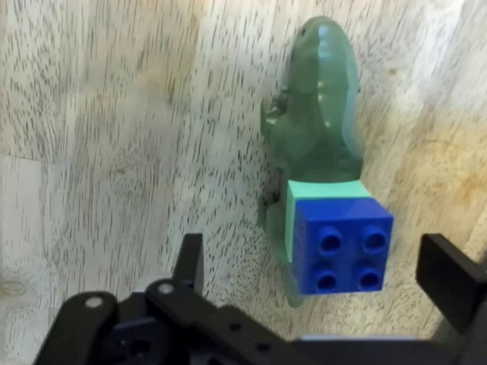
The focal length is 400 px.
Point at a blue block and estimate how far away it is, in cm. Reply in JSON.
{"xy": [342, 226], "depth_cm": 14.7}
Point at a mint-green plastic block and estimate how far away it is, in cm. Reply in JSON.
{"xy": [304, 191], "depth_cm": 17.0}
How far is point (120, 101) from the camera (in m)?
0.207
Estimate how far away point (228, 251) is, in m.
0.250
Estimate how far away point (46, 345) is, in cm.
9.1
